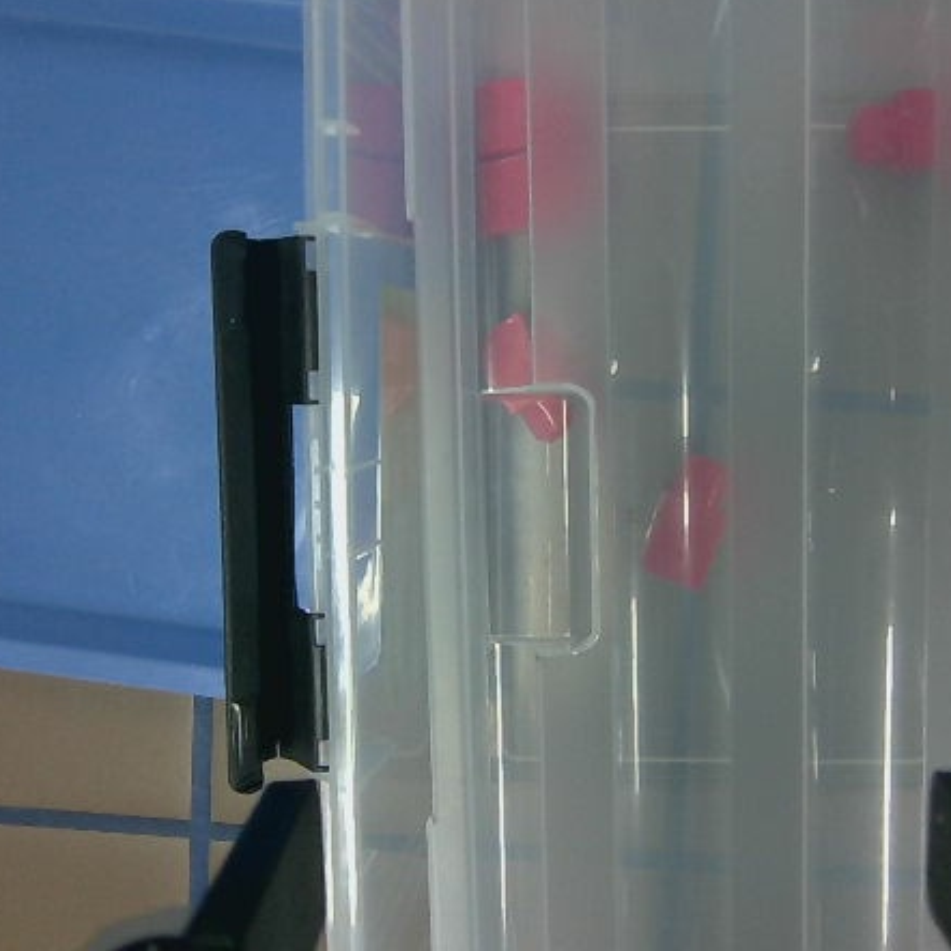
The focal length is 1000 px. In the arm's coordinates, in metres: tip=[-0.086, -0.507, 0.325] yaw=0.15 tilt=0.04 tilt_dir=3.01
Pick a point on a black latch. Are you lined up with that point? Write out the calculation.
Black latch: at (261, 278)
Spot straight below the gripper: (592, 492)
Gap right in the image ≈ -0.105 m
Gap up in the image ≈ 0.094 m
Image right, in the arm's axes = (cos(yaw), sin(yaw)) = (cos(0.15), sin(0.15)) = (0.989, 0.149)
Image up, in the arm's axes = (-sin(yaw), cos(yaw)) = (-0.149, 0.989)
Move = gap right × image right + gap up × image up = -0.105 × (0.989, 0.149) + 0.094 × (-0.149, 0.989) = (-0.118, 0.077) m
Target = tip + move = (-0.086, -0.507) + (-0.118, 0.077) = (-0.204, -0.430) m
Length of the move = √((-0.118)² + 0.077²) = 0.141 m
Lined up (within 0.02 m)? 0.141 ≥ 0.02, so no
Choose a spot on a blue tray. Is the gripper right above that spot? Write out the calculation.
Blue tray: at (78, 112)
Spot straight below the gripper: (592, 492)
Gap right in the image ≈ -0.243 m
Gap up in the image ≈ 0.183 m
Image right, in the arm's axes = (cos(yaw), sin(yaw)) = (cos(0.15), sin(0.15)) = (0.989, 0.149)
Image up, in the arm's axes = (-sin(yaw), cos(yaw)) = (-0.149, 0.989)
Move = gap right × image right + gap up × image up = -0.243 × (0.989, 0.149) + 0.183 × (-0.149, 0.989) = (-0.268, 0.145) m
Target = tip + move = (-0.086, -0.507) + (-0.268, 0.145) = (-0.354, -0.362) m
Length of the move = √((-0.268)² + 0.145²) = 0.305 m
Lined up (within 0.02 m)? 0.305 ≥ 0.02, so no
